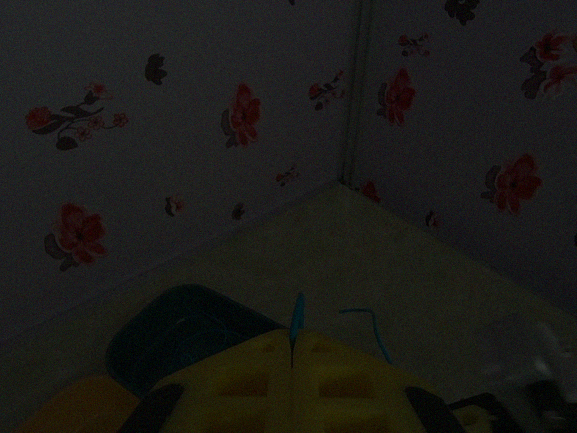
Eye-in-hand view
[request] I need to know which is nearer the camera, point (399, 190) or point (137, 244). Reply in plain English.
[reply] point (137, 244)
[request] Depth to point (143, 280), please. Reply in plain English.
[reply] Approximately 24.5 inches.
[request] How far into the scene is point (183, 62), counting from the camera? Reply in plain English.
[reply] It's 20.7 inches away.
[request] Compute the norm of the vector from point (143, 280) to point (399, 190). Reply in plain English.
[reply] 22.6 inches or so.
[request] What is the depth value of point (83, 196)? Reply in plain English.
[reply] 20.4 inches or so.
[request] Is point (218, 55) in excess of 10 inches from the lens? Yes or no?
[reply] Yes
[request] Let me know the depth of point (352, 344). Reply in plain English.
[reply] Looks like 20.5 inches.
